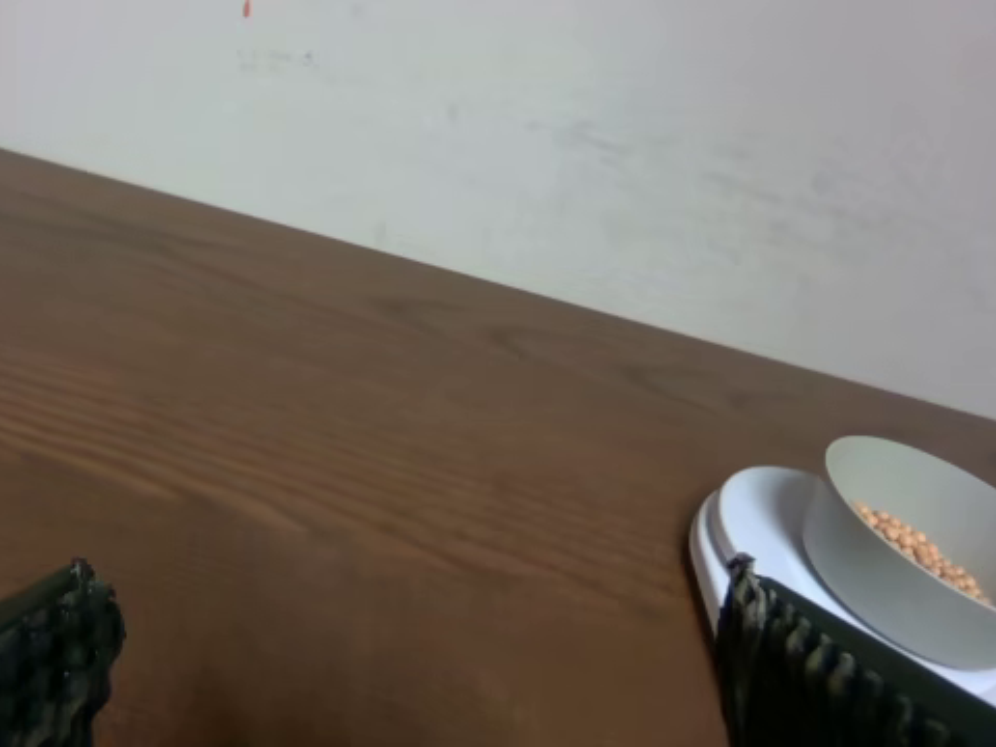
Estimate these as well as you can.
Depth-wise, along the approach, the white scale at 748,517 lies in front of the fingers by 20.3 centimeters.
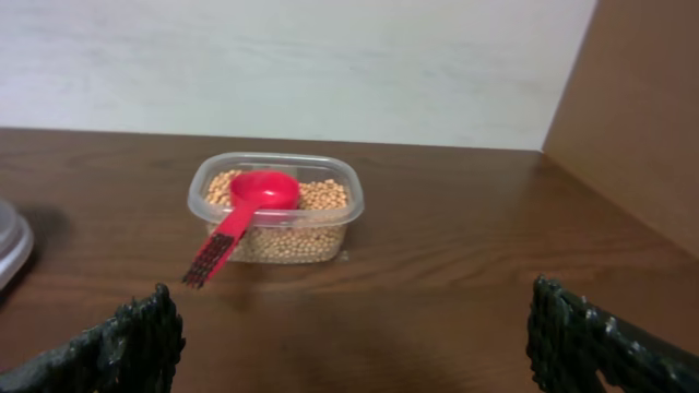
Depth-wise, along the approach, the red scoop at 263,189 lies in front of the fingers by 24.2 centimeters.
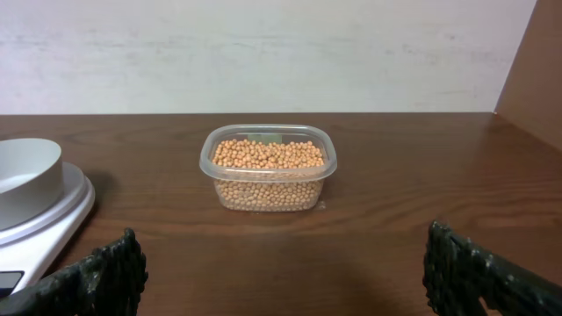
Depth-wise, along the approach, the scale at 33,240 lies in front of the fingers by 14.5 centimeters.
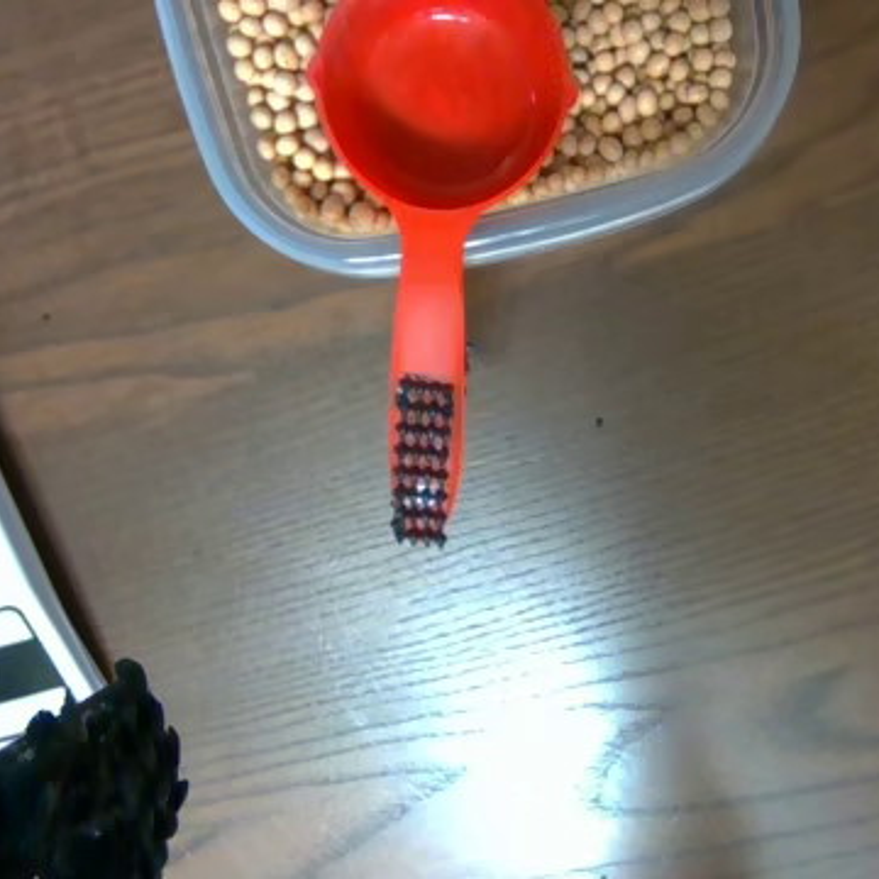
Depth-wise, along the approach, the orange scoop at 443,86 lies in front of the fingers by 16.2 centimeters.
